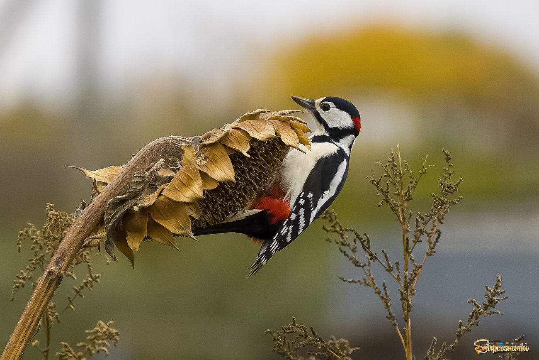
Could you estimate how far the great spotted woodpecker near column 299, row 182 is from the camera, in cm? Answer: 55.3 cm
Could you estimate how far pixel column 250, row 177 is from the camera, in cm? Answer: 45.2 cm
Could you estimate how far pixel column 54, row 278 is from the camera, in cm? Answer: 40.7 cm
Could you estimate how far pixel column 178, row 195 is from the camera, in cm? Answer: 40.6 cm
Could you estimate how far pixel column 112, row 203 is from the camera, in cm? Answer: 41.2 cm
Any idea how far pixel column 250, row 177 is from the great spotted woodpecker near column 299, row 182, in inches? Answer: 4.3 in
